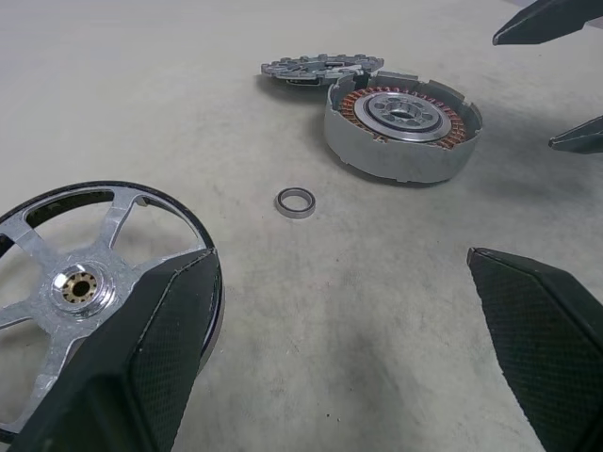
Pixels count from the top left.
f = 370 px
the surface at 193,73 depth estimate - 9.7 in
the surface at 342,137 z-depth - 7.2 in
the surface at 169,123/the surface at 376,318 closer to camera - The surface at 376,318
